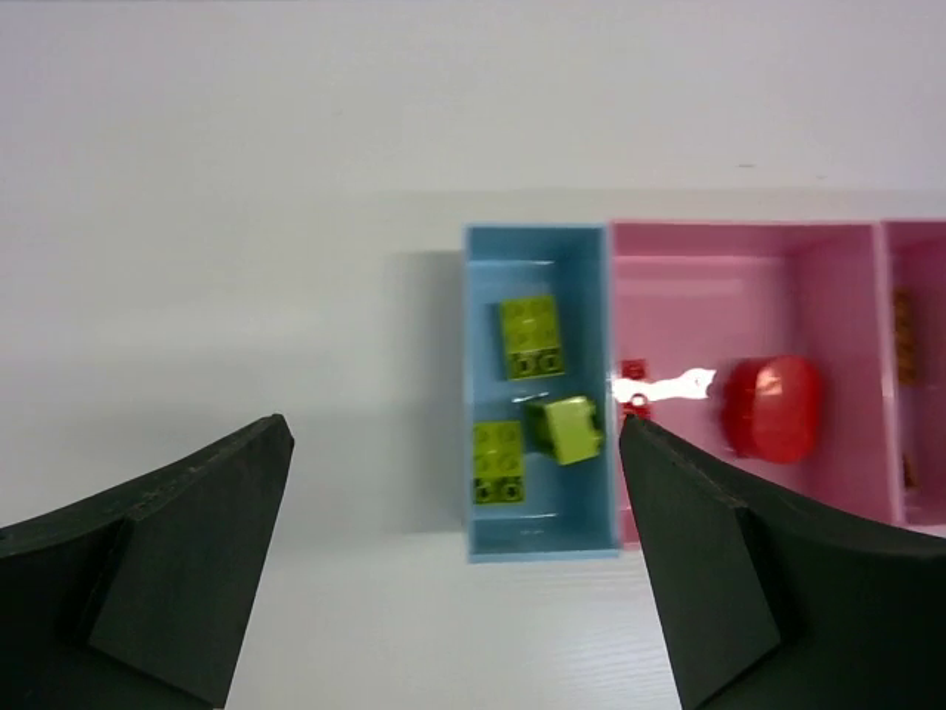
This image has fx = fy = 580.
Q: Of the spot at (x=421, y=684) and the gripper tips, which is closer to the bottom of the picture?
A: The spot at (x=421, y=684) is nearer the bottom of the picture than the gripper tips.
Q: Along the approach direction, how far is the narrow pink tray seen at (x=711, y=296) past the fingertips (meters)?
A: Around 0.183 m to go.
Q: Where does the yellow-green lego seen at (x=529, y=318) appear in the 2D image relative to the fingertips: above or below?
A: In the 2D image, the yellow-green lego seen at (x=529, y=318) is above the fingertips.
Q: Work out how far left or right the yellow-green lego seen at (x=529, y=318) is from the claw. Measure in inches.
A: Roughly 1.5 in right.
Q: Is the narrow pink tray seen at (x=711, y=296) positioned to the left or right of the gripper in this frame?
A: Right.
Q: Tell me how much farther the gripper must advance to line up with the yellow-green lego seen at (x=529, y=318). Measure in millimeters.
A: It's 155 mm.
